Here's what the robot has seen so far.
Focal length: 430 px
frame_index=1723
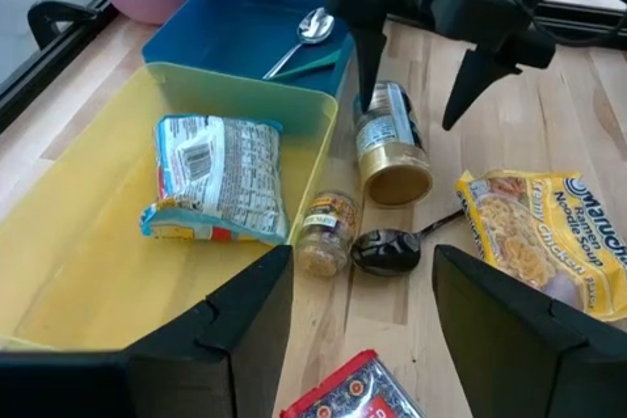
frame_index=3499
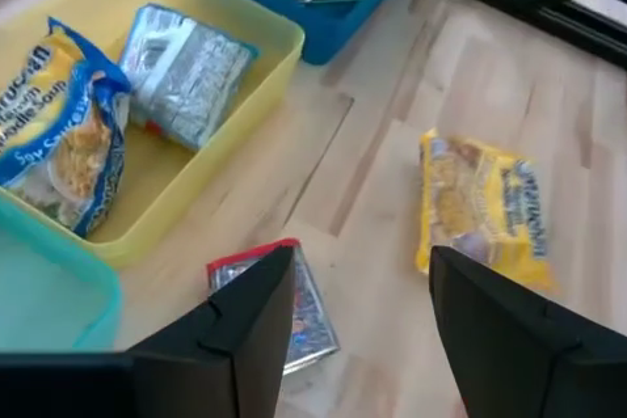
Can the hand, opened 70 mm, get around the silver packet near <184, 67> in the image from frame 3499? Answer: no
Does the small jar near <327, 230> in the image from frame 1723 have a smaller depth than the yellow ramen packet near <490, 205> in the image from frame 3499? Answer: yes
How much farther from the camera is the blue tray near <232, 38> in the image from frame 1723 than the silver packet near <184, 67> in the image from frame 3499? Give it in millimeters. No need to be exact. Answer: 192
